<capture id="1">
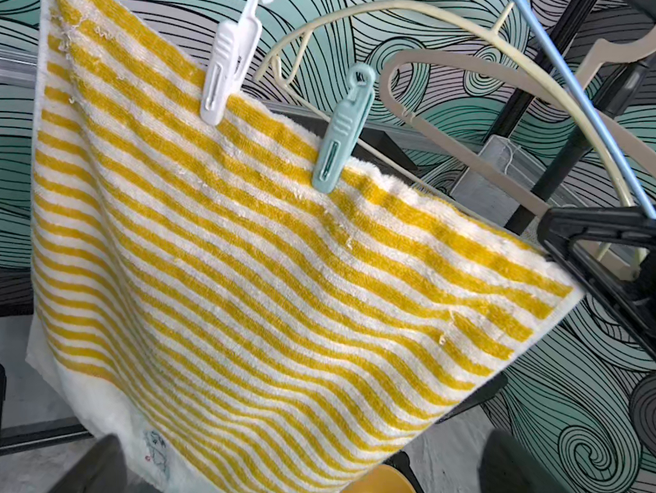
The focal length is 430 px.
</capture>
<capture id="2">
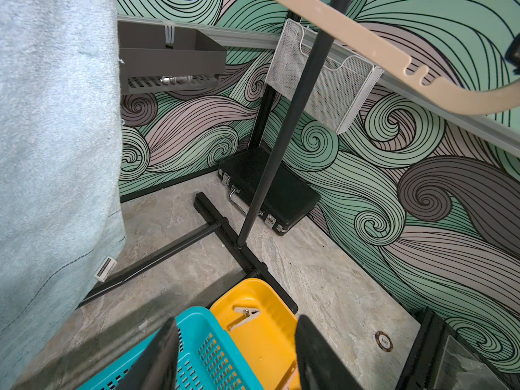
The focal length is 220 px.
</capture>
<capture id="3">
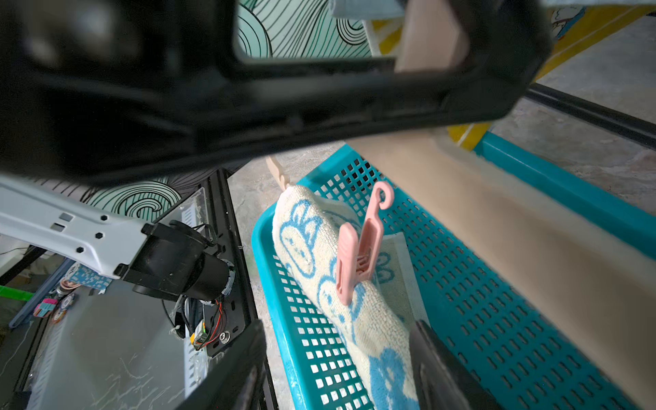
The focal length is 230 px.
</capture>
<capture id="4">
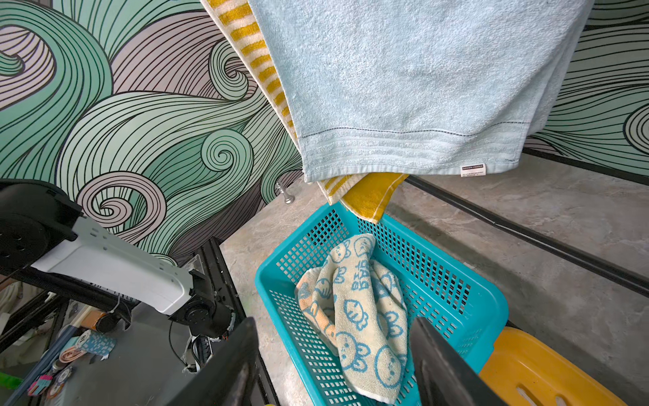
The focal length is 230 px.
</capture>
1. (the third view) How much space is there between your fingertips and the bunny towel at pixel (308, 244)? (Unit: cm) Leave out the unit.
9.2
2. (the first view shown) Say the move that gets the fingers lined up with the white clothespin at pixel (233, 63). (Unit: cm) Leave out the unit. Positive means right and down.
(-3.7, -4.6)
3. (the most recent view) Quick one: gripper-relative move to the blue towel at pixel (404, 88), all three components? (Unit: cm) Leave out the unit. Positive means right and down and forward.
(8.4, -7.8, 22.9)
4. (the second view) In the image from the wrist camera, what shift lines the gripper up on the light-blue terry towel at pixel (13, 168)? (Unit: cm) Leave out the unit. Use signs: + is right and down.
(-14.8, -4.0)
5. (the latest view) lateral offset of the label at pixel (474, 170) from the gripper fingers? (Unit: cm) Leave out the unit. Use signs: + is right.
19.5
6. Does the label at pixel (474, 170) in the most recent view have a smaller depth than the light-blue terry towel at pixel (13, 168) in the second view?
no
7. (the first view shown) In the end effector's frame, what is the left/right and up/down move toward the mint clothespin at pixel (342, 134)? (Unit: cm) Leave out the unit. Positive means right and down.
(1.9, -1.6)
